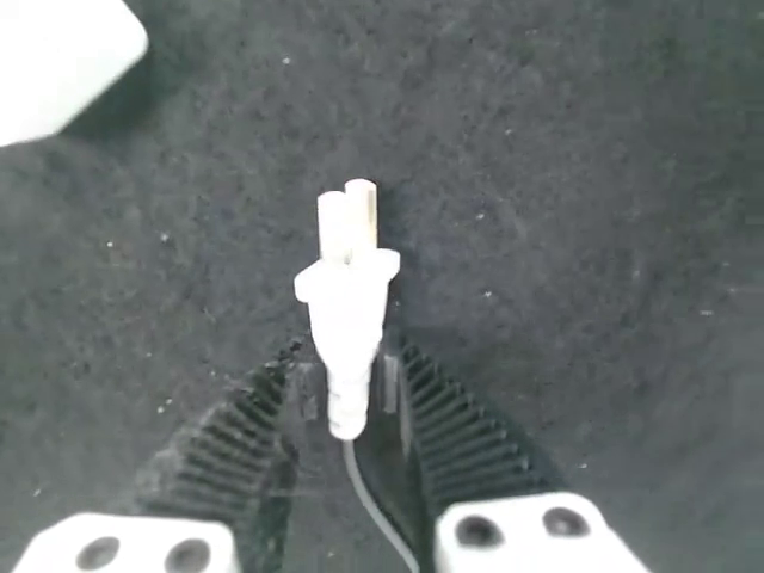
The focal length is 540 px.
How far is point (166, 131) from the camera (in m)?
0.102
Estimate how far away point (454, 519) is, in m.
0.076
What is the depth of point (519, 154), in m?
0.109
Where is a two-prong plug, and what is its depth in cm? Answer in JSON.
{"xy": [346, 297], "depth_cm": 10.4}
